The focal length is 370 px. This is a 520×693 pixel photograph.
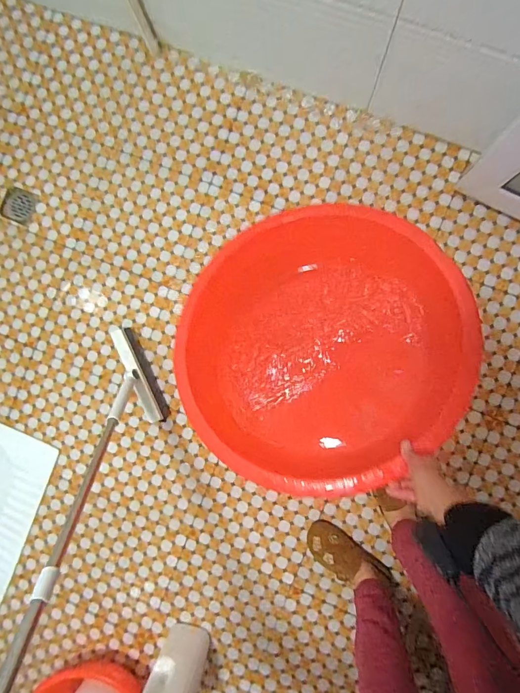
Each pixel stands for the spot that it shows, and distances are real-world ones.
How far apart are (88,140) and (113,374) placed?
2.143 ft

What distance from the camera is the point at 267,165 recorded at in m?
0.970

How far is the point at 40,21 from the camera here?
1014mm

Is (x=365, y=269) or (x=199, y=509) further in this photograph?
(x=199, y=509)

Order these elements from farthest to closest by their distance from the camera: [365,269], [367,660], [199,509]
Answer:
[199,509] → [365,269] → [367,660]

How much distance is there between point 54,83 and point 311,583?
1.506m

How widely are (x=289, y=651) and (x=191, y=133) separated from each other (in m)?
1.380

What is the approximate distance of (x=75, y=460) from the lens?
1.016 meters

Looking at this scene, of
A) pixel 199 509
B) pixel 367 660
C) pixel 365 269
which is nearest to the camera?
pixel 367 660

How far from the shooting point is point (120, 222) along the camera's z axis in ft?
3.310

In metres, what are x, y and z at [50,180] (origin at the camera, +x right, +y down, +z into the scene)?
(-0.589, -0.466, 1.028)

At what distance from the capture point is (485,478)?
2.961 feet

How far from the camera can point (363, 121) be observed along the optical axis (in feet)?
3.089

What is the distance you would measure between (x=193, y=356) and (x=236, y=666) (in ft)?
2.669

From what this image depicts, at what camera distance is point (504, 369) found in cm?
90.3

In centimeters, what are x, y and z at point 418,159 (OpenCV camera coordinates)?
(40.4, -47.5, 92.9)

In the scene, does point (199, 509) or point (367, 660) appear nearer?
point (367, 660)

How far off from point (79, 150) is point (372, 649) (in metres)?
1.362

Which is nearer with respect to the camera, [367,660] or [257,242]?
[367,660]

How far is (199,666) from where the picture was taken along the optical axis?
0.846m

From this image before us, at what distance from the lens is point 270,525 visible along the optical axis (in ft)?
3.122

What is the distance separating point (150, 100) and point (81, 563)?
4.183 ft

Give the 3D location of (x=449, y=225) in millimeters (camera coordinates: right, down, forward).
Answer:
(478, -305, 924)
